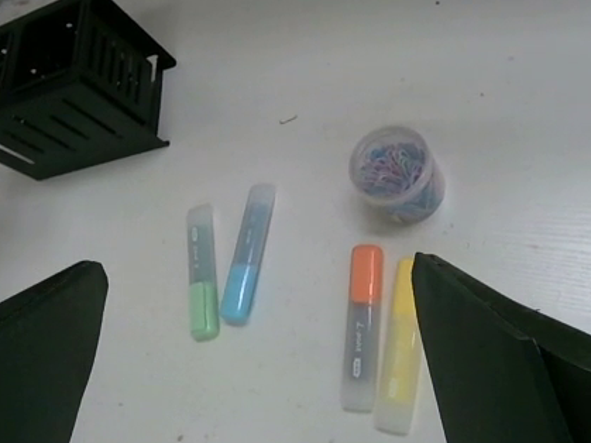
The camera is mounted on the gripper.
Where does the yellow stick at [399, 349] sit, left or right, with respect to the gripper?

right

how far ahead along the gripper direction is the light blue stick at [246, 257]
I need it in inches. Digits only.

7.0

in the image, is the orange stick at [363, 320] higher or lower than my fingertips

lower

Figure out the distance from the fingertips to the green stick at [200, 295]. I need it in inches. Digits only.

13.0

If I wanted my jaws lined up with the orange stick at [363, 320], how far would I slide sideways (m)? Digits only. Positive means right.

+0.067

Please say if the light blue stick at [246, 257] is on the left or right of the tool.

left

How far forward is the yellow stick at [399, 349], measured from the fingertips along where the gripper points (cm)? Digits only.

8.4

